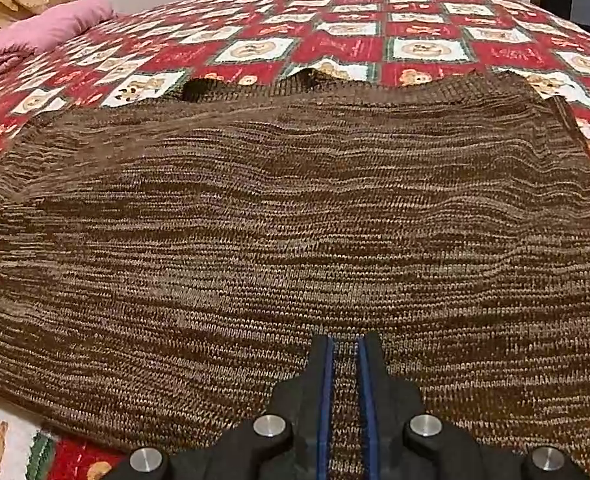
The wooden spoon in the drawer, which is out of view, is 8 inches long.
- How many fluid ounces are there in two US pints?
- Two US pints hold 32 US fluid ounces.
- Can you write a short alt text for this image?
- A gripper reaches toward a brown knit garment spread out on a patterned cloth.
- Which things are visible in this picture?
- There is a brown knit garment, a patterned cloth under it, some pink fabric in the top left corner, and a dark two-fingered gripper.
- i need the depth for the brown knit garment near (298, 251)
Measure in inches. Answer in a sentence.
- The depth of the brown knit garment near (298, 251) is 5.6 inches.
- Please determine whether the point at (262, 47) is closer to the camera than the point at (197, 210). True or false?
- False
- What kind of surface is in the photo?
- It is a red, white and green patterned cloth with a checked design and small bear pictures.
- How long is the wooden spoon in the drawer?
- 8 inches
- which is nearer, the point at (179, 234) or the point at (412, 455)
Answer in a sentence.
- Between the point at (179, 234) and the point at (412, 455), the one more in the foreground is the point at (412, 455).
